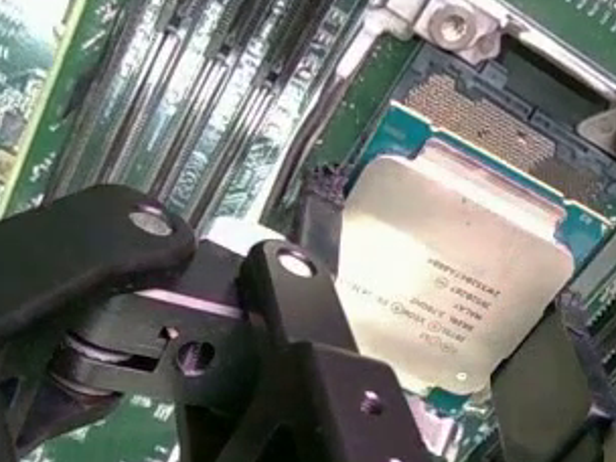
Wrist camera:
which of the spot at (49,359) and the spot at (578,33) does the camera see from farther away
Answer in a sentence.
Between the spot at (49,359) and the spot at (578,33), the one lying at greater depth is the spot at (578,33).
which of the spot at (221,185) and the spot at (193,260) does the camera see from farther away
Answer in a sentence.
Between the spot at (221,185) and the spot at (193,260), the one lying at greater depth is the spot at (221,185).
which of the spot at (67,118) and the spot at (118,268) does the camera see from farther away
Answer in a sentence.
Between the spot at (67,118) and the spot at (118,268), the one lying at greater depth is the spot at (67,118).
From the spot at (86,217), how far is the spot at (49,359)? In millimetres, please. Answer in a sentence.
The segment joining the spot at (86,217) and the spot at (49,359) has a length of 18 millimeters.
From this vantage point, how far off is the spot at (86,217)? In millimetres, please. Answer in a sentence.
In this image, the depth of the spot at (86,217) is roughly 103 millimeters.
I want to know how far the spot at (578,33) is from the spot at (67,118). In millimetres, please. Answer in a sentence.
Going straight from the spot at (578,33) to the spot at (67,118) covers 98 millimeters.
